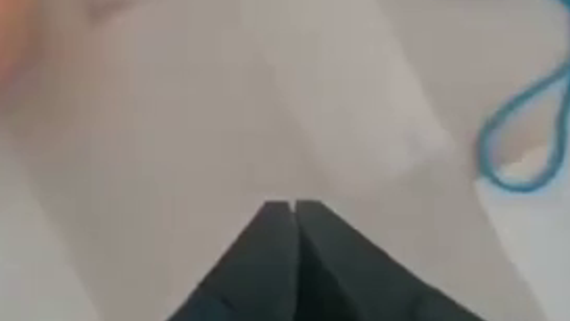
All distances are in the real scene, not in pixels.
A straight line from point (214, 59) to point (253, 36) would be 1.7 cm long.
The estimated depth of point (218, 13) from the camera is 24.2 cm.
The scene depth at point (353, 107) is 24.9 cm.
The distance between the lens and point (253, 36) is 24.4 cm.
The straight-line distance between point (343, 73) and point (479, 5) is 5.5 cm.
